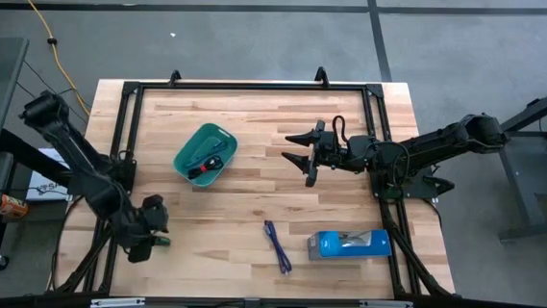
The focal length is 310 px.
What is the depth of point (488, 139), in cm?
70.3
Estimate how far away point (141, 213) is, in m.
0.800
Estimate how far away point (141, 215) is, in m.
0.798
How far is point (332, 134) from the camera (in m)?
0.743
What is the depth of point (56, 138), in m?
0.683
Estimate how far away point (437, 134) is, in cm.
72.2
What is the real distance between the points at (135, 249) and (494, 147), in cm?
89.8
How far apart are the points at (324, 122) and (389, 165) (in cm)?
19.4
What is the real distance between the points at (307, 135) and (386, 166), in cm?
21.2
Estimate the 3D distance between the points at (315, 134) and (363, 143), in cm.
14.0
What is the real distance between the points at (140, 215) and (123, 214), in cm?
8.0
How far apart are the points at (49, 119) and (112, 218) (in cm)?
28.3
